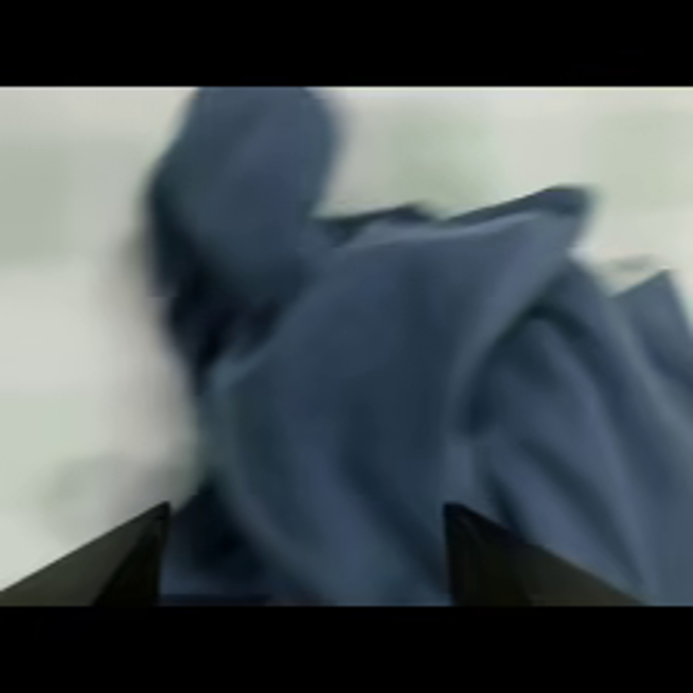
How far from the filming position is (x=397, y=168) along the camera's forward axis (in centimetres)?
29.4

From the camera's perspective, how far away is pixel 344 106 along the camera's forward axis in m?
0.291

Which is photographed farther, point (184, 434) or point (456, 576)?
point (184, 434)

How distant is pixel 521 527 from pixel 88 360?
175 millimetres

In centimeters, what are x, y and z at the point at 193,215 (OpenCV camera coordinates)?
(-4.0, -6.4, 26.5)

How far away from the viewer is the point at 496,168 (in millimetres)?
303

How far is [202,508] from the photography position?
0.269 metres

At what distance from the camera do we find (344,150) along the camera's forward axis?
0.951 ft

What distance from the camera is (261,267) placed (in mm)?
268

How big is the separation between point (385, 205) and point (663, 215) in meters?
0.130

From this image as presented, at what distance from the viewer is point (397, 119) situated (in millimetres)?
295

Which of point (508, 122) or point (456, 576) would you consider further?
point (508, 122)

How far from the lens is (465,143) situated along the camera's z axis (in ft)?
0.980

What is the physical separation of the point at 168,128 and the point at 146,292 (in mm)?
64

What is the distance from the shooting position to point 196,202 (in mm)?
265

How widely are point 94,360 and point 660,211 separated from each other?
253mm

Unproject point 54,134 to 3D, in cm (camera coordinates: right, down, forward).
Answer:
(-9.0, -9.2, 26.0)

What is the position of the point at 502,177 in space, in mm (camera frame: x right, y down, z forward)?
(86, -89, 303)

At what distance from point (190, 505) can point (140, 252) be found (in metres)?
0.099

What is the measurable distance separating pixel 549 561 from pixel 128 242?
19.0 cm

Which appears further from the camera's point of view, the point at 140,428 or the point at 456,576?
the point at 140,428
